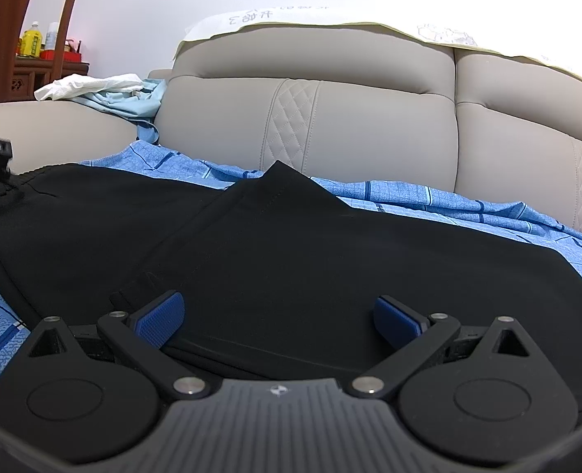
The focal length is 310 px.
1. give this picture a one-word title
laundry
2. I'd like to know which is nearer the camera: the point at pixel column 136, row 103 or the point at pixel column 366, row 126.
the point at pixel column 366, row 126
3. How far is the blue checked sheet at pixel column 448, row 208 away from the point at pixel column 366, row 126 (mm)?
approx. 214mm
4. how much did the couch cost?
i can't tell what it cost from a photo.
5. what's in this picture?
a gripper with blue-padded fingers is in front of black fabric spread over a blue checked cover on a beige sofa, with some folded cloths on the armrest behind.
